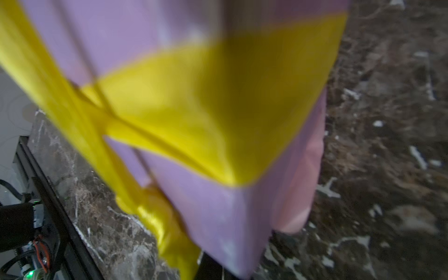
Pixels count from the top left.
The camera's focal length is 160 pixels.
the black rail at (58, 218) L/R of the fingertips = left
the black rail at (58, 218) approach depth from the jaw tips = 10.3 cm
